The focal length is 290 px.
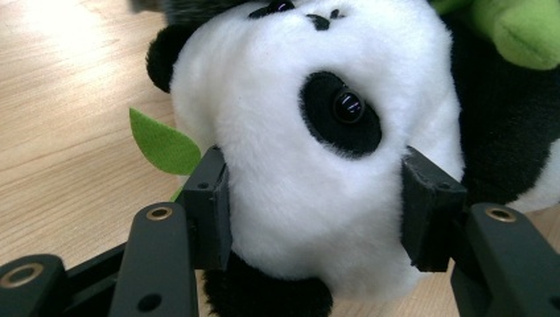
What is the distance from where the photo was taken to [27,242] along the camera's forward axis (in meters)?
0.120

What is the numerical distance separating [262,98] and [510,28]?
8.0 centimetres

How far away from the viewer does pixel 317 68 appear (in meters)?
0.077

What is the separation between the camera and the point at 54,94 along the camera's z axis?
16.2cm

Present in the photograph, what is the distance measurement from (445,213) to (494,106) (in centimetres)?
5.0

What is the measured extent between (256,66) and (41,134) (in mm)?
138

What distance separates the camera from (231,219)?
8.1cm

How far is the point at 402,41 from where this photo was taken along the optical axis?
85mm

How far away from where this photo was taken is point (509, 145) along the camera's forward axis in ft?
0.305

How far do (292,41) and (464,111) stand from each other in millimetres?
63

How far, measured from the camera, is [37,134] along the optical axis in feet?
0.482

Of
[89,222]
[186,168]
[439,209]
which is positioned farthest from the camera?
[89,222]

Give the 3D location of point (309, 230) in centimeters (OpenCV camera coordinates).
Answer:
(0.8, 1.9, 7.5)

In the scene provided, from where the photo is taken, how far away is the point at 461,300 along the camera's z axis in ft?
0.214

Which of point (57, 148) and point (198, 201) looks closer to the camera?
point (198, 201)

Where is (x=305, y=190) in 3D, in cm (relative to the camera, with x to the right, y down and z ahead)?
(0.7, 0.8, 7.4)

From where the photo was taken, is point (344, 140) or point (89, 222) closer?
point (344, 140)
